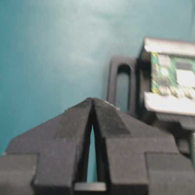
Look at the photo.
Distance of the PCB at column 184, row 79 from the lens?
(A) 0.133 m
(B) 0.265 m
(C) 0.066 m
B
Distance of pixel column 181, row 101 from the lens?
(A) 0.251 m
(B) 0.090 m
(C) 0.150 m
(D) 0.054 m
A
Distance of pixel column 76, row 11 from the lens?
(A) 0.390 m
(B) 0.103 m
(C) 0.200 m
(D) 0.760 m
A
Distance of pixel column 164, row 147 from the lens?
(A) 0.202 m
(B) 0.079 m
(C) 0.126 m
B
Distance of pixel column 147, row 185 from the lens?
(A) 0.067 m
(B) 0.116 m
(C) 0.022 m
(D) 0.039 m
A
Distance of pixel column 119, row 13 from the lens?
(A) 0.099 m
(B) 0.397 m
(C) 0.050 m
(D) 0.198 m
B
